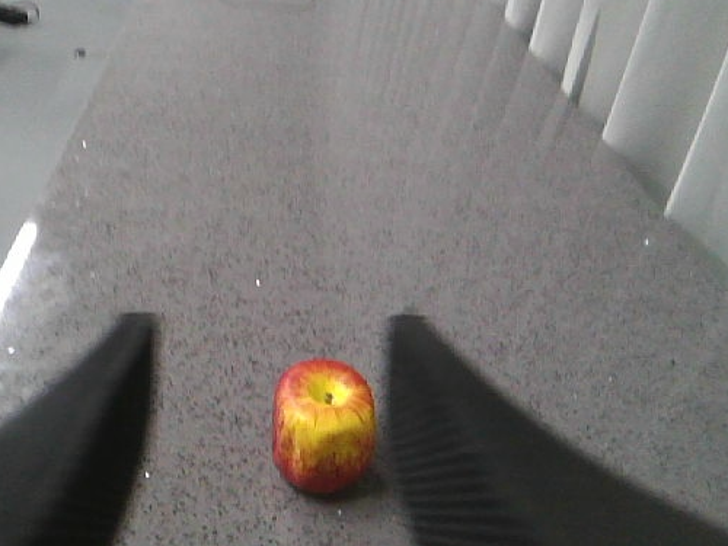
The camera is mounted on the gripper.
grip width for the apple at (323, 399) - 62 millimeters.
